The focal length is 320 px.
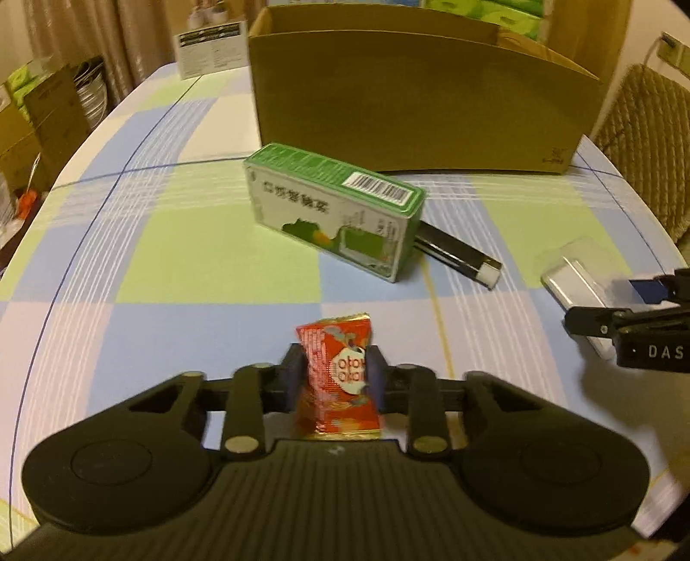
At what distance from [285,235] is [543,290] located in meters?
0.20

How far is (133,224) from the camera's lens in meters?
0.24

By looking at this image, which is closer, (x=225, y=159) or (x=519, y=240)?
(x=519, y=240)

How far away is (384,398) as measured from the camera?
100 mm

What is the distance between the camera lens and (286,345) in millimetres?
178

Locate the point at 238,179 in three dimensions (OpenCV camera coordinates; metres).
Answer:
(-0.089, -0.086, 0.272)

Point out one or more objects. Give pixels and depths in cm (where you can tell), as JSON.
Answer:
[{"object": "red snack packet", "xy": [339, 371], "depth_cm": 14.6}, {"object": "wicker chair", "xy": [647, 143]}, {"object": "green carton", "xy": [332, 212], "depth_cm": 18.7}, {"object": "card sign", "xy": [211, 50], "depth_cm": 43.2}, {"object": "black lighter", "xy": [457, 255], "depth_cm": 20.9}]

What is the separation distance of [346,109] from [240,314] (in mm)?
164

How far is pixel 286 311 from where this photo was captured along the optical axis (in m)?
0.19

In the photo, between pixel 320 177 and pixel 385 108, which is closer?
pixel 320 177

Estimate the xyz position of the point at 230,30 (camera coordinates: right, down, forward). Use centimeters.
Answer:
(-18.5, -42.1, 41.3)

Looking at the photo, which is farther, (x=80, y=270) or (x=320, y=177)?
(x=80, y=270)

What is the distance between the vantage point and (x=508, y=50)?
0.588 feet

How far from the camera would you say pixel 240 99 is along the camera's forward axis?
382 mm

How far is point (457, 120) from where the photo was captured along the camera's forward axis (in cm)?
23.5

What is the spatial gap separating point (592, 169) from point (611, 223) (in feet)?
0.39

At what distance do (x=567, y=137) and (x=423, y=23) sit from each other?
0.24m

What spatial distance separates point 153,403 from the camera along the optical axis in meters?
0.08
